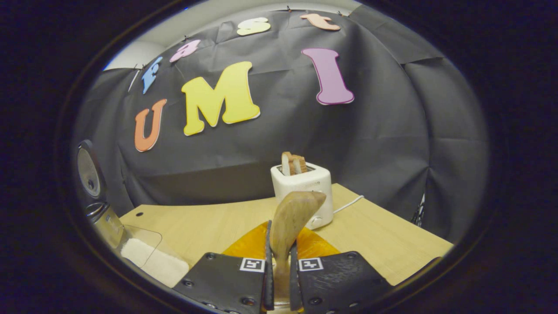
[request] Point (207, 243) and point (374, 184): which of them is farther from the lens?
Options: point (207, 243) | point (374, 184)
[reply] point (374, 184)
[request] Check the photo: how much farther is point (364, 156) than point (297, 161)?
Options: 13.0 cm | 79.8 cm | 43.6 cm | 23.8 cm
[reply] 13.0 cm
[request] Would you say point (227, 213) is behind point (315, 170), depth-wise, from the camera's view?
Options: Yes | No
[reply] Yes
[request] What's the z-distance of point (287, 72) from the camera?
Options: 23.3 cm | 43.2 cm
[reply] 43.2 cm
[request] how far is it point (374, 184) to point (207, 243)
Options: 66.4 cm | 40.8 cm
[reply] 66.4 cm
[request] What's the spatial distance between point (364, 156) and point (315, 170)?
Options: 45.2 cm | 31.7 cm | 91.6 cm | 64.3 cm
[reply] 31.7 cm
